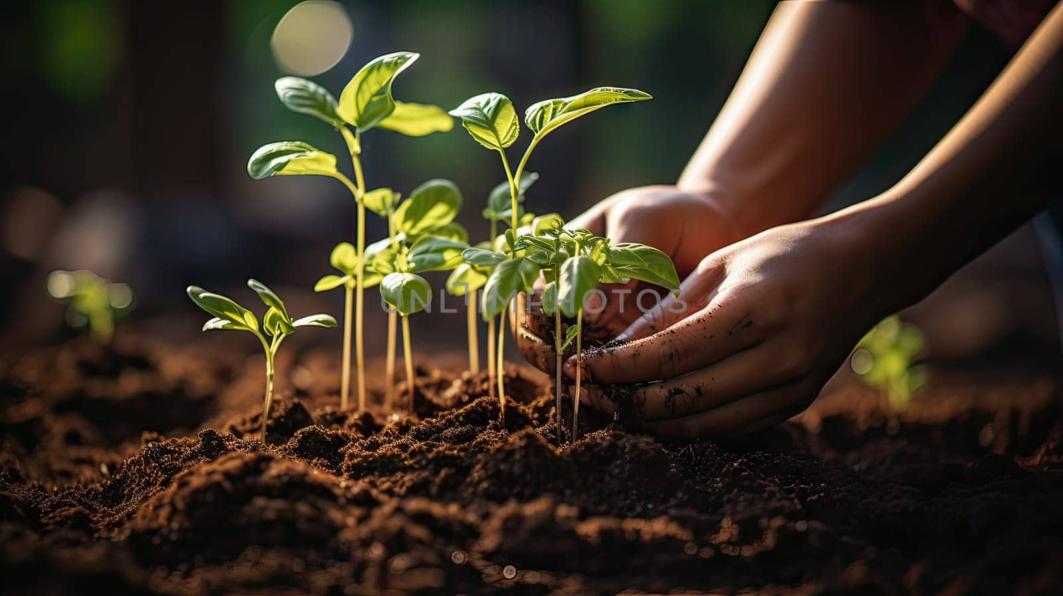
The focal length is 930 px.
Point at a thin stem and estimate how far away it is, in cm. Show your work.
Position in the image: (359, 278)
Edge pixels: (357, 133), (359, 411)
Apparent size = √((359 − 357)² + (411 − 133)²) = 278 px
Actual size ≈ 14.4 cm
Depth = focal length × actual size / apparent size = 930 × 14.4 / 278 = 48.2 cm
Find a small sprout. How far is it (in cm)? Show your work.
Position in the image: (305, 157)
Edge pixels: (343, 406), (369, 62)
Apparent size = √((369 − 343)² + (406 − 62)²) = 345 px
Actual size ≈ 15.9 cm
Depth = focal length × actual size / apparent size = 930 × 15.9 / 345 = 42.9 cm
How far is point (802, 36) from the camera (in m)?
0.57
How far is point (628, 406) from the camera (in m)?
0.43
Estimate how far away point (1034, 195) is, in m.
0.41
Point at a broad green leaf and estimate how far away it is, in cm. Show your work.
Position in the image: (577, 107)
Edge pixels: (524, 122), (648, 94)
Apparent size = √((648 − 524)² + (122 − 94)²) = 127 px
Actual size ≈ 5.3 cm
Depth = focal length × actual size / apparent size = 930 × 5.3 / 127 = 38.8 cm
